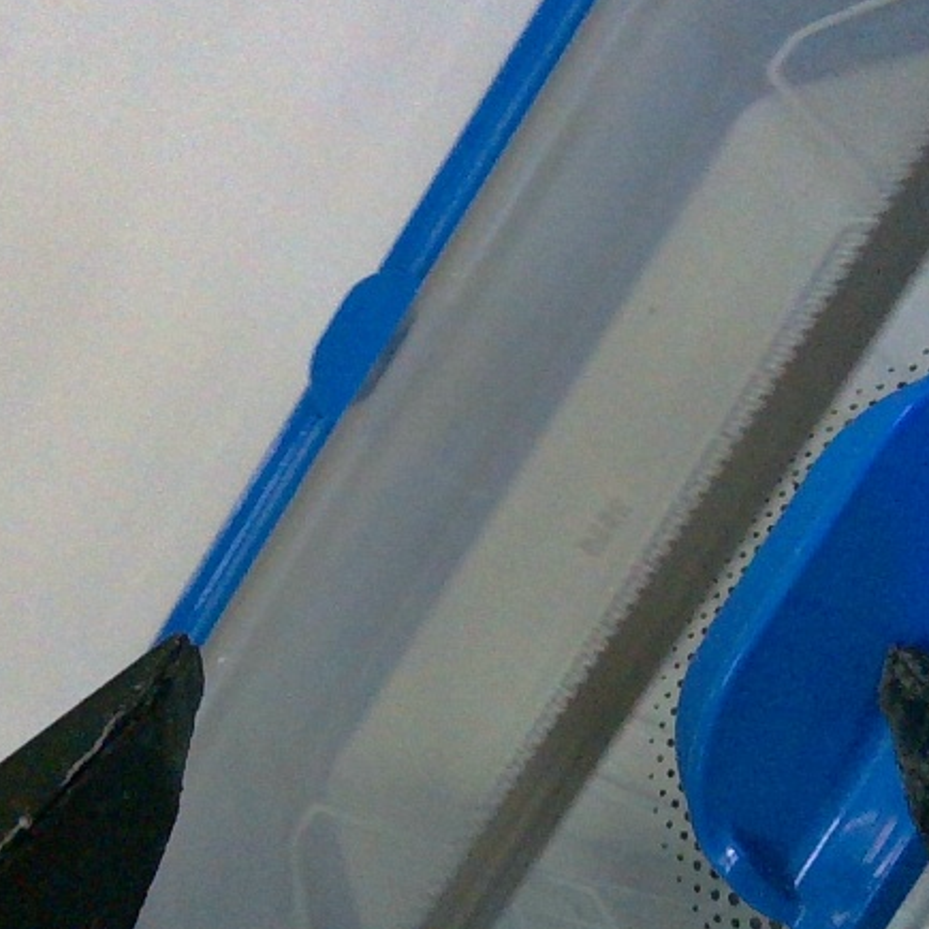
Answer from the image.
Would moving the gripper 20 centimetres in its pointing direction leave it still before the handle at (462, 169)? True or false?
True.
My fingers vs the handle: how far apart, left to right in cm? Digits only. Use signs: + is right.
-0.8
